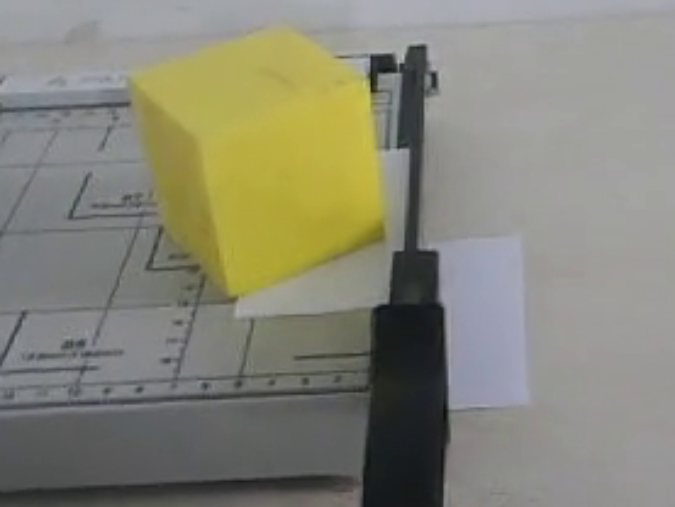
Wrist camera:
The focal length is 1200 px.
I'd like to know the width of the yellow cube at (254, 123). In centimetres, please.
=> 7.8
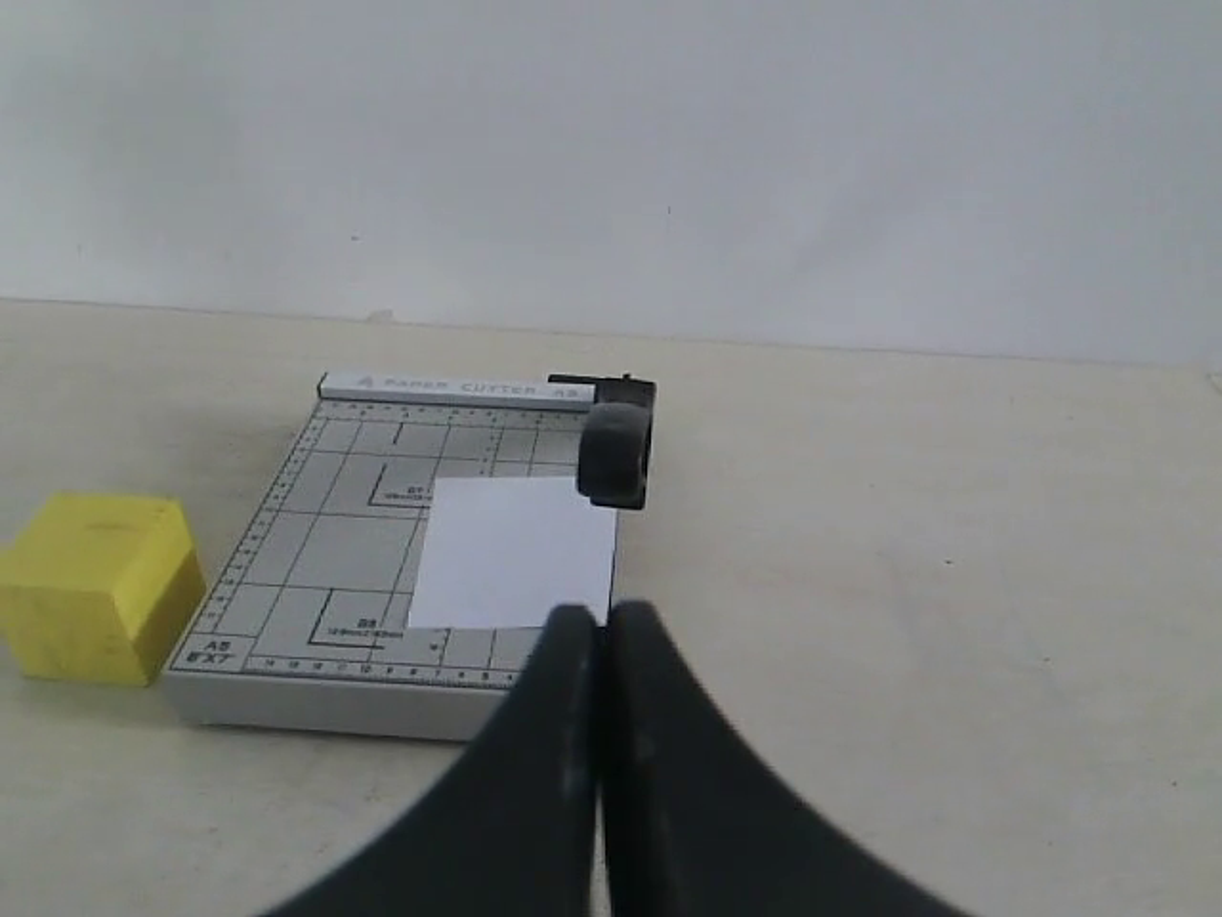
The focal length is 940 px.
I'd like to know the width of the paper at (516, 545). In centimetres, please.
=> 9.2
